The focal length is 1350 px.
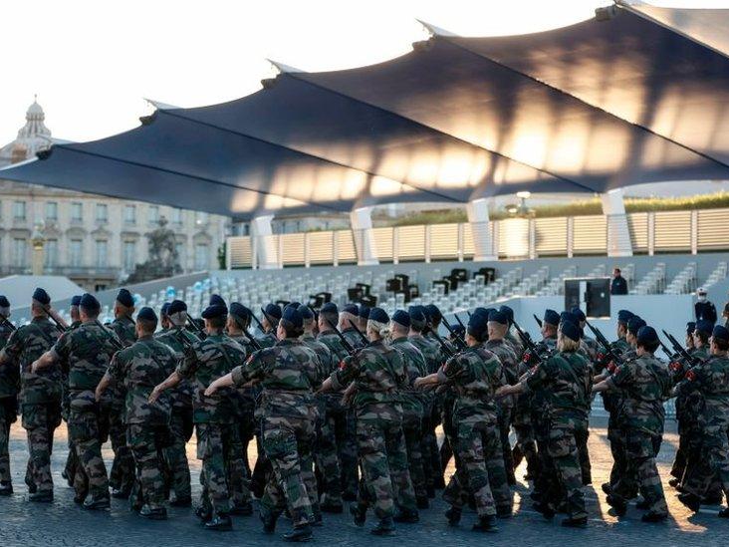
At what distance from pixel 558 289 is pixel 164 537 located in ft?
86.3

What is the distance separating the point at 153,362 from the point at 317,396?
55.9 inches

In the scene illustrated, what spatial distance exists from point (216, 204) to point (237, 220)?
595cm

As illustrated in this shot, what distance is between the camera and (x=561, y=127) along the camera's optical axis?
31171 millimetres

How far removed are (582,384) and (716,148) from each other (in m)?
21.5

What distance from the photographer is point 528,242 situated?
4027 centimetres

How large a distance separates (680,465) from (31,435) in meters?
6.53

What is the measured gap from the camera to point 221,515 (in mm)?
10963

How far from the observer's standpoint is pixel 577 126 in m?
30.9

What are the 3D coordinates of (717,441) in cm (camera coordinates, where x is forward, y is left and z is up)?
(1213, -319, -152)

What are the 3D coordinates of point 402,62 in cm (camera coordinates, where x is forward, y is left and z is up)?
(2636, -75, 412)

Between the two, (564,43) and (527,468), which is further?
(564,43)

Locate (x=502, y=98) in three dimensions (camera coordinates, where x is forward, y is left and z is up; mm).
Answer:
(28767, -2941, 3738)

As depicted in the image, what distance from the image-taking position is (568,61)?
25.2m

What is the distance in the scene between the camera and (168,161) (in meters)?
38.0

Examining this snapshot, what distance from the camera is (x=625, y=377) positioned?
11.9m

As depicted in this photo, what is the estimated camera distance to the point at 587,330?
28.5 m

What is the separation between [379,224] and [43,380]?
151 feet

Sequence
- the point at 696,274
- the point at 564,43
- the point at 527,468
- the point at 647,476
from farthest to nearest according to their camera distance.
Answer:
the point at 696,274
the point at 564,43
the point at 527,468
the point at 647,476

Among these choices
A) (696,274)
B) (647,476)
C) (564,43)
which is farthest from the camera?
(696,274)

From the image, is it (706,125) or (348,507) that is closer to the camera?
(348,507)

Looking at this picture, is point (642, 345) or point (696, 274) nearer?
point (642, 345)

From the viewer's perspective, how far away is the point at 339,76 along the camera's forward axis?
1096 inches
